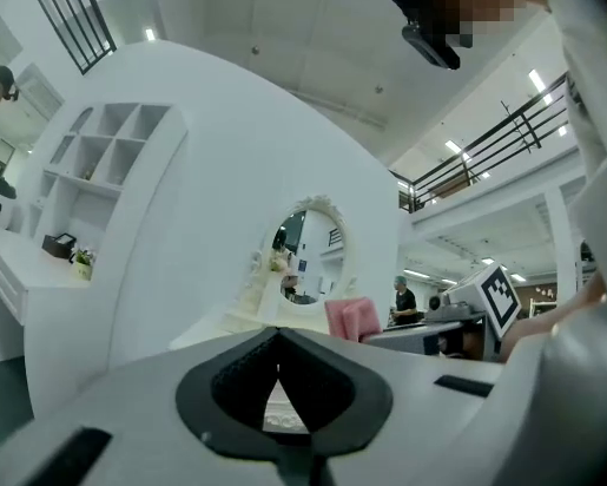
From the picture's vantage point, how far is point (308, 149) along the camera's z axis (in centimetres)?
122.6

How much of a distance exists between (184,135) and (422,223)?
3.905m

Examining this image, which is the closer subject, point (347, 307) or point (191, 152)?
point (347, 307)

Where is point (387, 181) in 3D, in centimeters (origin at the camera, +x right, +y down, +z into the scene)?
(70.7, -50.8, 140.3)

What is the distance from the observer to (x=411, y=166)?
4821mm

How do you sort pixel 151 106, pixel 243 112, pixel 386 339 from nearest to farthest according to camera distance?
1. pixel 386 339
2. pixel 151 106
3. pixel 243 112

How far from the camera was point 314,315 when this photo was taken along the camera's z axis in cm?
96.7

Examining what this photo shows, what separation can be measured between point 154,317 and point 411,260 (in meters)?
6.463

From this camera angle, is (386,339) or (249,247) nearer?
(386,339)

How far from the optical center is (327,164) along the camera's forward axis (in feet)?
4.081

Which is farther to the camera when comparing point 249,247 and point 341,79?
point 341,79

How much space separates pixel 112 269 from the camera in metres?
0.622

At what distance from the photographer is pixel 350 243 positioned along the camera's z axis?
1.143 metres

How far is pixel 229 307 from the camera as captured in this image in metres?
0.841

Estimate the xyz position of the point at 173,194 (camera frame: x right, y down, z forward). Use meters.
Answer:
(-0.793, -0.306, 0.897)

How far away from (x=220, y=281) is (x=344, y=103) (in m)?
5.844

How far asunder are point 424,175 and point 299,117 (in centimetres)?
351.9

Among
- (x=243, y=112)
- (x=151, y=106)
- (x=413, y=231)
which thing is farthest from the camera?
(x=413, y=231)

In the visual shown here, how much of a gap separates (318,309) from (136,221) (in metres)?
1.187

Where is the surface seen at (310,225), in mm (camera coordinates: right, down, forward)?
(46, -110, 1138)

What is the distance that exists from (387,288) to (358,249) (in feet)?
1.118

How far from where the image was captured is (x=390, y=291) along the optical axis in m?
1.182

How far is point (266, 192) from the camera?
1.069 m
